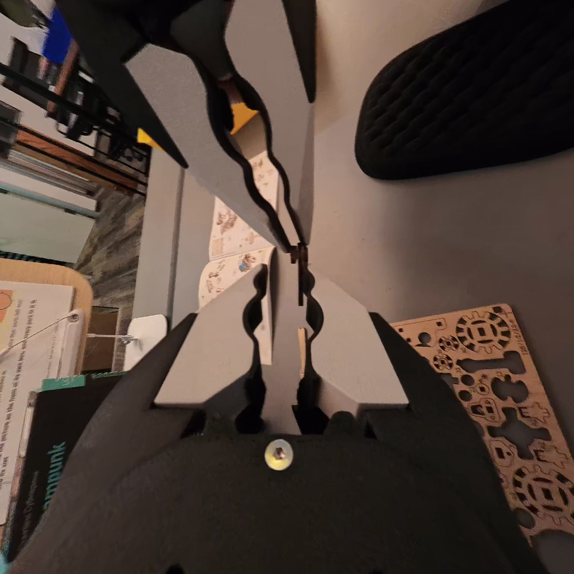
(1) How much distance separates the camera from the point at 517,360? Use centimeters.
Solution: 16.4 cm
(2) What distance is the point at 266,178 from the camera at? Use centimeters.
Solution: 35.0 cm
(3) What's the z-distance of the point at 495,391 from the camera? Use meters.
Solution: 0.168 m
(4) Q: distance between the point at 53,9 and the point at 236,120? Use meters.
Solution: 2.112 m
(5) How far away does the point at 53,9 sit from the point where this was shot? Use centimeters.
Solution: 140.3 cm
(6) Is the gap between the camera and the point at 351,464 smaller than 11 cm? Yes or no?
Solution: Yes
